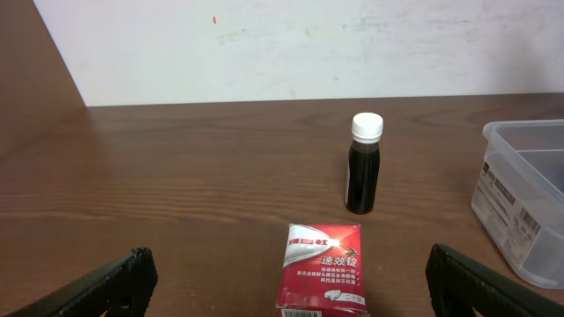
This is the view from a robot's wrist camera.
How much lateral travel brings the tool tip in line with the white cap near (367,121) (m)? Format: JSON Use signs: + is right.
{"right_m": 0.080}
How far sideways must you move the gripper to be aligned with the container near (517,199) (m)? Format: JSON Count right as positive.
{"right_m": 0.193}
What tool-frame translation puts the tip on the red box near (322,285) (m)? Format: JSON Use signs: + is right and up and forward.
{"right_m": 0.027, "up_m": -0.093, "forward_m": 0.068}
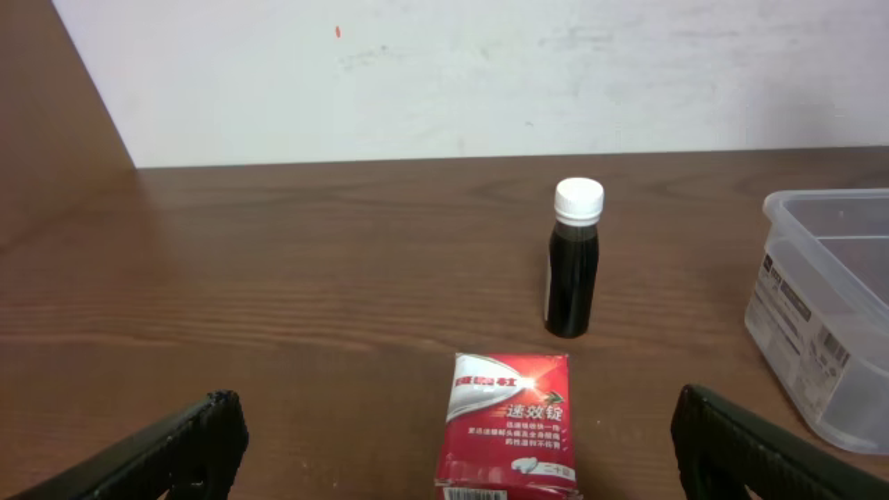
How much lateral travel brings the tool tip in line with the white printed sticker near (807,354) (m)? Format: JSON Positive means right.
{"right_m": 0.196}
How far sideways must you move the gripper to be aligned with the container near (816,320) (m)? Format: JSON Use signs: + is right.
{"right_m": 0.194}
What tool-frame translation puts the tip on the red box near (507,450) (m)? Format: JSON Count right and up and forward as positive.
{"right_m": 0.027, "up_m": -0.093, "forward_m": 0.068}
